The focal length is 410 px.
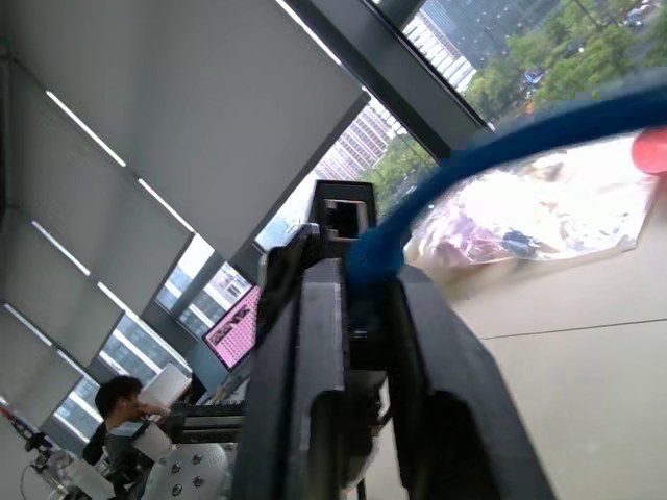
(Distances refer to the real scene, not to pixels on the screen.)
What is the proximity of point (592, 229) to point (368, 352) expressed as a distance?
462 millimetres

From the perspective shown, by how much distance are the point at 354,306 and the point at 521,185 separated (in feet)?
1.827

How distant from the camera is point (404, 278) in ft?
0.256

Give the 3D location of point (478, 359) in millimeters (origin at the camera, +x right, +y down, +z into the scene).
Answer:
(24, 17, 65)

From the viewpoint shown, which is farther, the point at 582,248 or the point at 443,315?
the point at 582,248

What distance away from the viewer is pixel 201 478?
0.219 meters

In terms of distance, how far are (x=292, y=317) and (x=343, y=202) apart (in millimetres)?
68

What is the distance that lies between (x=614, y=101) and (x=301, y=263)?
92 mm

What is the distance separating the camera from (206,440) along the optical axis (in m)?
0.167

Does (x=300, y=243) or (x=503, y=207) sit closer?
(x=300, y=243)

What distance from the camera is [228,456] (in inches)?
8.67

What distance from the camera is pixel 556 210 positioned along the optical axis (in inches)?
19.97

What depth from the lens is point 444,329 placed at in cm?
6.8

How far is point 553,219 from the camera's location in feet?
1.649

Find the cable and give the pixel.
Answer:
[499,145]

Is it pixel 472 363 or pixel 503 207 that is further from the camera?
pixel 503 207

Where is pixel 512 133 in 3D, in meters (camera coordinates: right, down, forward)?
(0.030, -0.019, 0.067)

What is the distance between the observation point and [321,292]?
7.5 centimetres
